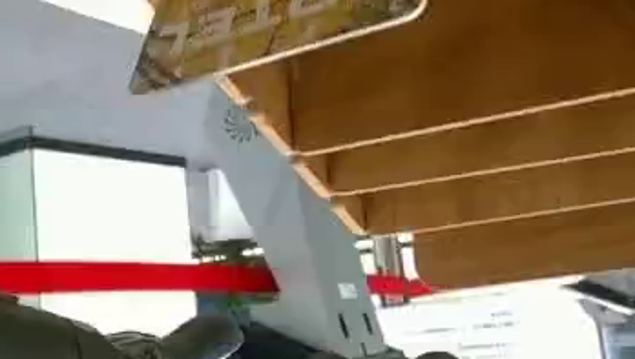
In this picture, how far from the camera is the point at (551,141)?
Around 8.2 inches.

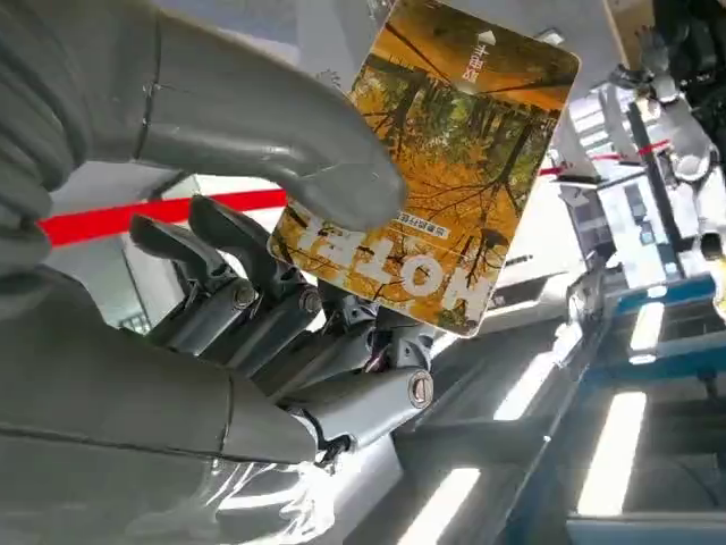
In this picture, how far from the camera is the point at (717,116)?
Around 62.6 inches.

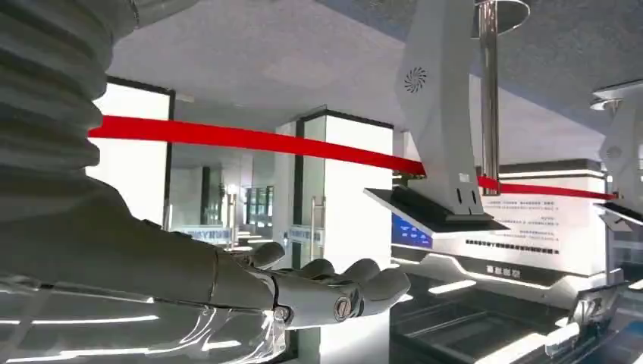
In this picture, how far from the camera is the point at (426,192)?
Around 43.5 inches.

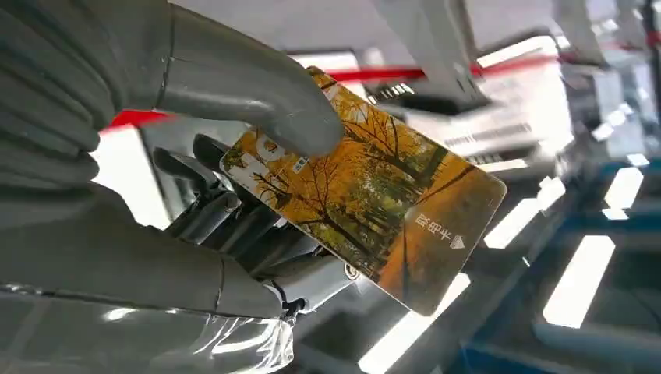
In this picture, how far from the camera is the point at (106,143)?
Around 97.6 inches.

